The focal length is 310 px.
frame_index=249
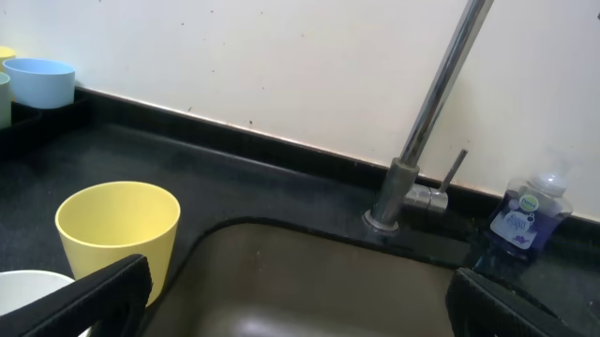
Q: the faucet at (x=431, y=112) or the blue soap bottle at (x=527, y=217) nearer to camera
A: Pretty sure it's the faucet.
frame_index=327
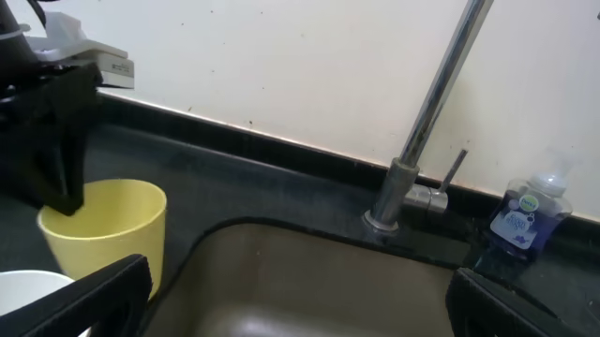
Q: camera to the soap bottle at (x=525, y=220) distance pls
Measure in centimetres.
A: Estimated at 42.9 centimetres.
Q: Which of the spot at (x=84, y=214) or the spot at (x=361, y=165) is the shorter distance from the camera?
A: The spot at (x=84, y=214), by the look of it.
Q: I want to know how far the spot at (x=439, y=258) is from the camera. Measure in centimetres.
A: Roughly 39.1 centimetres from the viewpoint.
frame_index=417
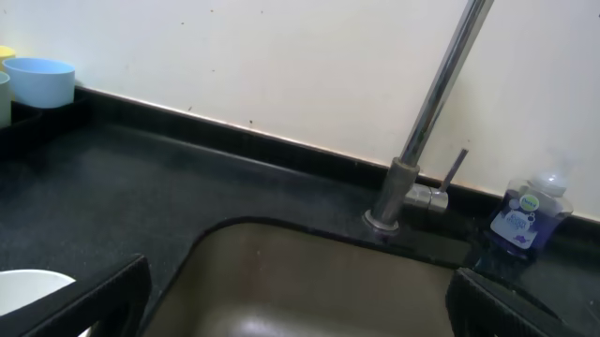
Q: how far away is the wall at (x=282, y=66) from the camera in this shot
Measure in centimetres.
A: The wall at (x=282, y=66) sits about 44.3 centimetres away.
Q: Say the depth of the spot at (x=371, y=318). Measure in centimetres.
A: 29.0 centimetres, roughly.
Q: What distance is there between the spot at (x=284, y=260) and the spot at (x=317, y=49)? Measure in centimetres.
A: I get 28.9 centimetres.
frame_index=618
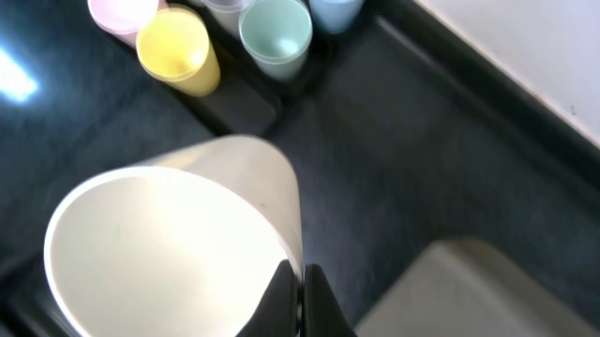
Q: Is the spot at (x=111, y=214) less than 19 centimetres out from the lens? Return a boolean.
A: true
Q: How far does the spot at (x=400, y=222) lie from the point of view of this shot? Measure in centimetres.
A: 37.5 centimetres, roughly.
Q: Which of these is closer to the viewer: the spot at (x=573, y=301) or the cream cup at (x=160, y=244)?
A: Looks like the cream cup at (x=160, y=244).
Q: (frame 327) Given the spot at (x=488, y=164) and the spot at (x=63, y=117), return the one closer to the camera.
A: I'd say the spot at (x=63, y=117).
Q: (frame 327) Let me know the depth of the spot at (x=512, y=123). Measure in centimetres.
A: Estimated at 45.2 centimetres.
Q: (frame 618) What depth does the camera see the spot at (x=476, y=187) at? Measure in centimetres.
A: Its depth is about 37.4 centimetres.
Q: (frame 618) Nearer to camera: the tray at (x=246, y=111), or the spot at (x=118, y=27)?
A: The spot at (x=118, y=27) is the nearer one.
